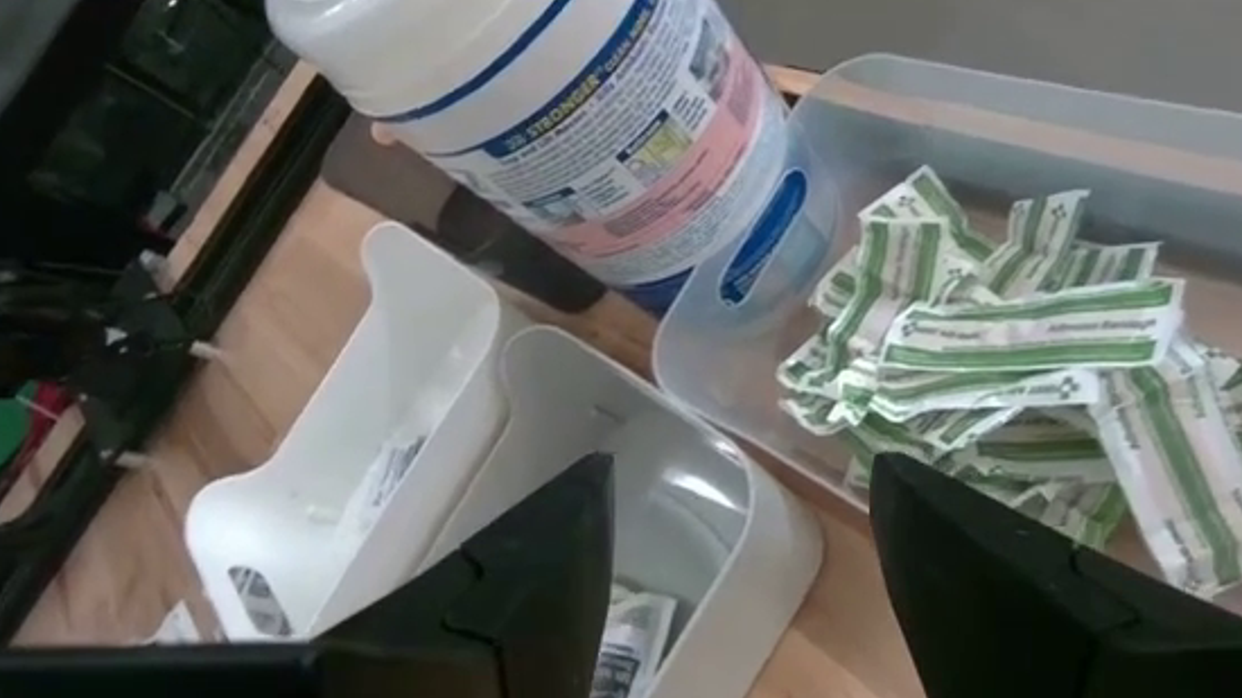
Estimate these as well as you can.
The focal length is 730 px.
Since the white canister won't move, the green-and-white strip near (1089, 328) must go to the left in the image to meet it.
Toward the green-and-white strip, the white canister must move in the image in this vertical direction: down.
